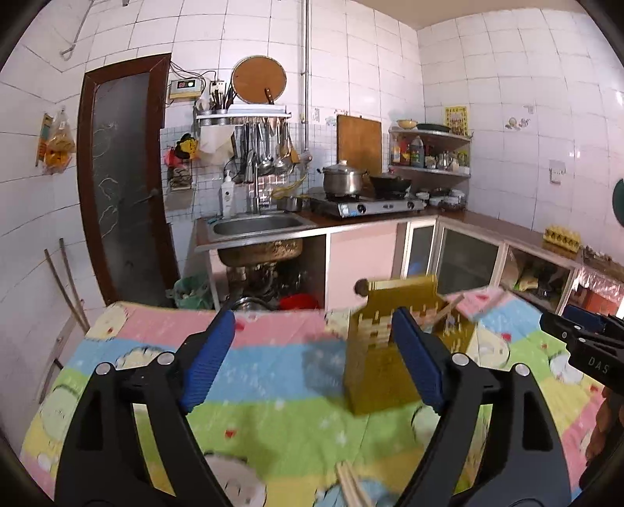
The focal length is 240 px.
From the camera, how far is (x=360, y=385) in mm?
241

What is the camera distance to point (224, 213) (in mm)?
1420

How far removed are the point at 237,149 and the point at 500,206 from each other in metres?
2.038

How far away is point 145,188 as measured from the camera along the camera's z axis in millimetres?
1205

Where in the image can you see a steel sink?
(257, 226)

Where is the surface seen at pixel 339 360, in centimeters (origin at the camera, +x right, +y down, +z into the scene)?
(4.4, 18.4, 36.2)

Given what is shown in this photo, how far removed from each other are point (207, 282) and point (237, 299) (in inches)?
8.82

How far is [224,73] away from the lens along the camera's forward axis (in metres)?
1.169

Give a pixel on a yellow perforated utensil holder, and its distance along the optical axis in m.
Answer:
(371, 351), 0.223 m

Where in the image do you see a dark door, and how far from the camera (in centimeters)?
(121, 183), 112.2 centimeters

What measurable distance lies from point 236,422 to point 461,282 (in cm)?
168.6

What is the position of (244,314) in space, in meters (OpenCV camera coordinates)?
(-0.140, 0.136, 0.470)

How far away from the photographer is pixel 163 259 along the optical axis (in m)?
1.378

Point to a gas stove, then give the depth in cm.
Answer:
(367, 205), 133.6 cm

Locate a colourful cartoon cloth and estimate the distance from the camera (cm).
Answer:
(254, 390), 29.9 cm

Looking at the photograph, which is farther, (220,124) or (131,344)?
(220,124)

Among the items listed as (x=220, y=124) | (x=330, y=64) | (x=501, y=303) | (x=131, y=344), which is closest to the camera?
(x=131, y=344)

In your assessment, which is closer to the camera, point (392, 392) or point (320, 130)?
point (392, 392)

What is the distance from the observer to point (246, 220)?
4.382 ft

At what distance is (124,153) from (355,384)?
1.647 m

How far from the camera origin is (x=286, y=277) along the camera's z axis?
1595 mm

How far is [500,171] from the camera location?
4.769 feet
